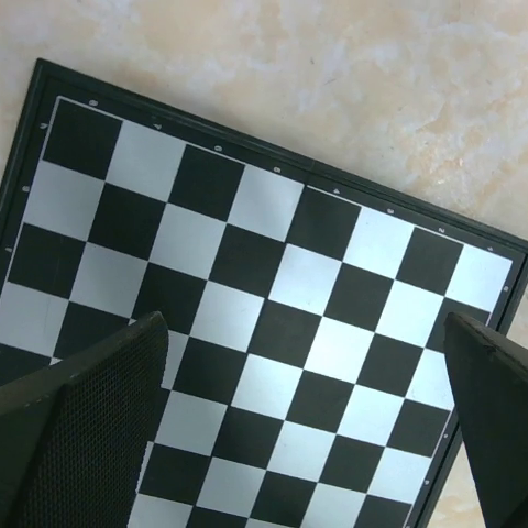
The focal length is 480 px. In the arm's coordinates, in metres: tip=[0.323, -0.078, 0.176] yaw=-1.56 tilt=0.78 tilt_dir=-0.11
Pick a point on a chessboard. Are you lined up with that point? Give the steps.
Chessboard: pixel (272, 320)
Where the gripper would land, going straight down: (279, 274)
Gap right in the image ≈ -0.004 m
Gap up in the image ≈ -0.029 m
Image right, in the arm's axes = (cos(yaw), sin(yaw)) = (cos(-1.56), sin(-1.56)) = (0.011, -1.000)
Image up, in the arm's axes = (-sin(yaw), cos(yaw)) = (1.000, 0.011)
Move = gap right × image right + gap up × image up = -0.004 × (0.011, -1.000) + (-0.029) × (1.000, 0.011) = (-0.029, 0.004) m
New position = tip + move = (0.323, -0.078) + (-0.029, 0.004) = (0.294, -0.074) m
Length of the move = √((-0.029)² + 0.004²) = 0.029 m
Lined up (within 0.02 m)? 0.029 ≥ 0.02, so no
